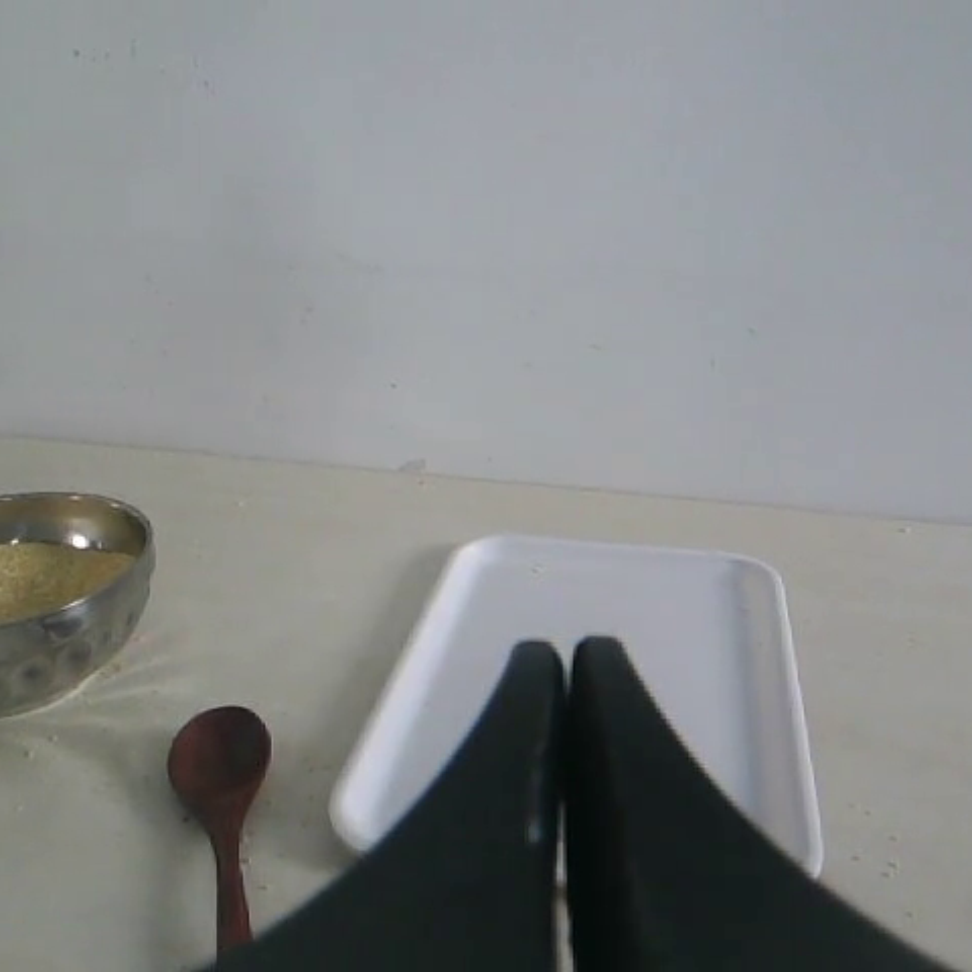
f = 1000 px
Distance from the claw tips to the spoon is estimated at 35.5 centimetres.
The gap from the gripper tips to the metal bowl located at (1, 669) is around 40.0 centimetres.
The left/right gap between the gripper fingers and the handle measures 11.9 centimetres to the left.
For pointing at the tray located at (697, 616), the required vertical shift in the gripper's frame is down.
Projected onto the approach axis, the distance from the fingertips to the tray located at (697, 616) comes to 38.6 centimetres.
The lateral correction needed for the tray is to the right.
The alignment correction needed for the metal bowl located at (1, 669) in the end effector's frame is 24.1 centimetres to the left and 16.9 centimetres down.
